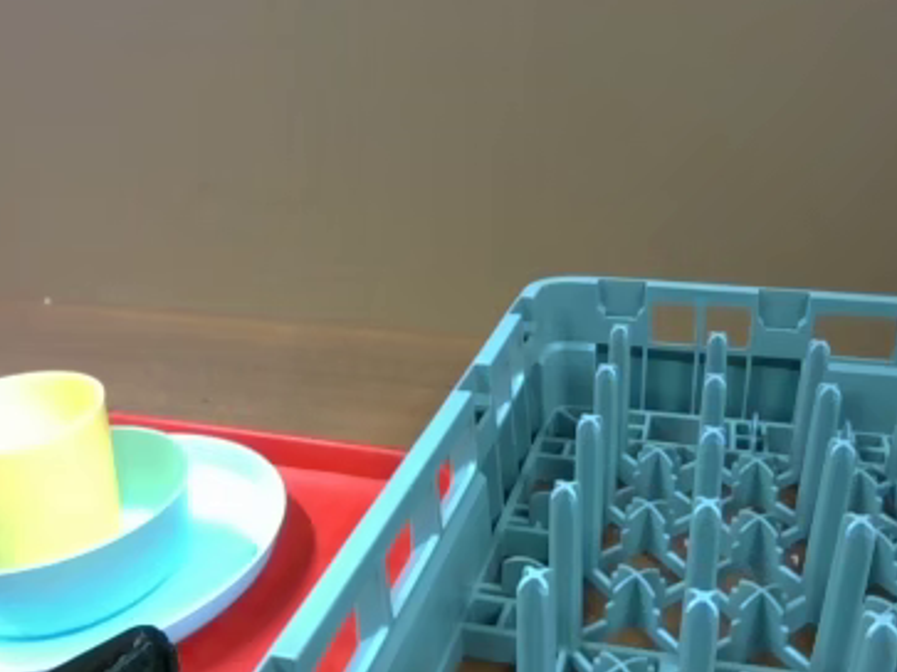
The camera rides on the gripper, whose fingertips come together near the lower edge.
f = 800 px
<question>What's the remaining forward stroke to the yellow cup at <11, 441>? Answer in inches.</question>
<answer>9.1in.</answer>
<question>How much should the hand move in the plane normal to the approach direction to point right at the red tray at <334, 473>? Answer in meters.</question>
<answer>0.135m to the left, 0.177m down.</answer>
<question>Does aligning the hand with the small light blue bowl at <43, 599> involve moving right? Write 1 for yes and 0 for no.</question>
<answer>0</answer>
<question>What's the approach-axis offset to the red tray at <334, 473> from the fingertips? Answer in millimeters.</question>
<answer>330mm.</answer>
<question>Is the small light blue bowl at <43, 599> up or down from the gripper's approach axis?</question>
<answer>Down.</answer>
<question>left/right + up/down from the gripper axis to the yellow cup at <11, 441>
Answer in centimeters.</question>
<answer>24.3cm to the left, 10.1cm down.</answer>
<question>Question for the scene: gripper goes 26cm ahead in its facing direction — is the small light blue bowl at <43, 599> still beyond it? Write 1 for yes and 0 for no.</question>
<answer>0</answer>
